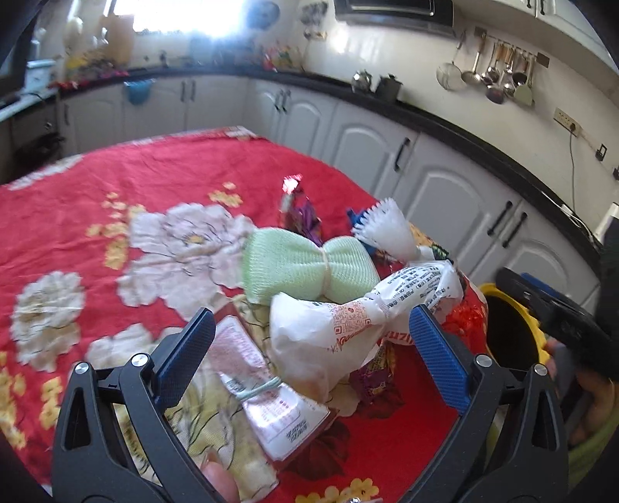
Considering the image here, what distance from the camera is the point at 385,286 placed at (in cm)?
16.6

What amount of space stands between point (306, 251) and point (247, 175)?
0.713ft

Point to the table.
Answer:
(77, 178)

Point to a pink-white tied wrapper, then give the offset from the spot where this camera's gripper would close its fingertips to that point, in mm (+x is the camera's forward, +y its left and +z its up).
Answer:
(263, 383), offset (-1, 28, -51)

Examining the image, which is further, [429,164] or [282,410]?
[429,164]

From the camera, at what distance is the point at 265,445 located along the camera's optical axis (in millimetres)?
97

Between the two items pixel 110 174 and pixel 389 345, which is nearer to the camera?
pixel 389 345

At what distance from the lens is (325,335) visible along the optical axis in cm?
12.7

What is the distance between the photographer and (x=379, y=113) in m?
0.744

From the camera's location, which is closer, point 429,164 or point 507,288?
point 507,288

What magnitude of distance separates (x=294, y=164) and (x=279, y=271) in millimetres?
296

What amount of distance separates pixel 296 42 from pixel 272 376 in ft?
7.533

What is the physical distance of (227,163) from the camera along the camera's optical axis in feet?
1.282

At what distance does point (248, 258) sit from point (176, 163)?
27.8cm

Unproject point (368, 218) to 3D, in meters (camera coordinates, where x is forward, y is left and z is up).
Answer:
(0.245, -0.062, 0.030)

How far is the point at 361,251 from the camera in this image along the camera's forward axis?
0.240 m

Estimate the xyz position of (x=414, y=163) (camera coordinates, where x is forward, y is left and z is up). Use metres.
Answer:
(0.712, -0.353, 0.278)

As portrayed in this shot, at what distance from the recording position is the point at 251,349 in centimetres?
14.3

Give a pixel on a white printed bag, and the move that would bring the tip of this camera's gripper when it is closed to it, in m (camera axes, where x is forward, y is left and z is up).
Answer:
[348, 321], offset (0.002, -0.023, -0.009)

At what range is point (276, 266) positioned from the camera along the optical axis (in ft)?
0.653
